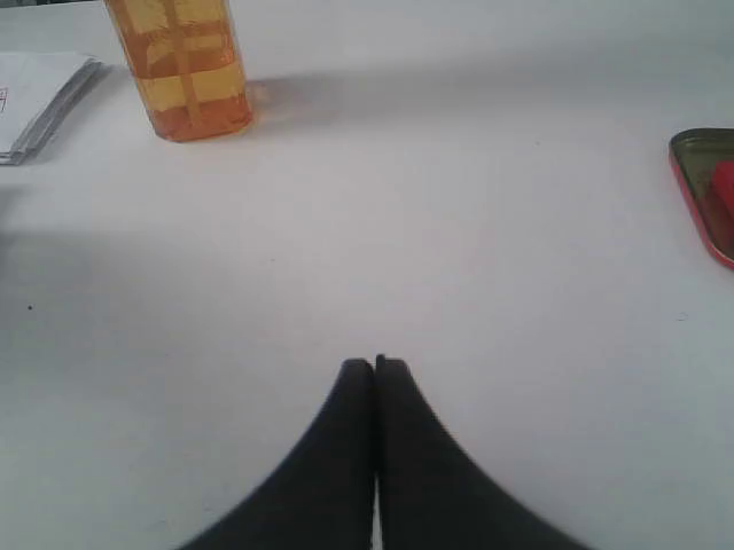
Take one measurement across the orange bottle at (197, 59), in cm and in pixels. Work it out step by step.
True span ≈ 7.3 cm
Edge pixels: (133, 76), (237, 49)
Span in pixels = √((237 − 133)² + (76 − 49)²) = 107 px
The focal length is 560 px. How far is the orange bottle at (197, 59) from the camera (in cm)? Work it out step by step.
Distance = focal length × true span / span in pixels = 560 × 7.3 / 107 = 38.2 cm
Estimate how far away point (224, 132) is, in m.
0.430
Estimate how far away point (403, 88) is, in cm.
47.2
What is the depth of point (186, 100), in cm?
40.3
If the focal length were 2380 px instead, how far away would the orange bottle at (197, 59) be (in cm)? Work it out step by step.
Distance = focal length × true span / span in pixels = 2380 × 7.3 / 107 = 162.4 cm
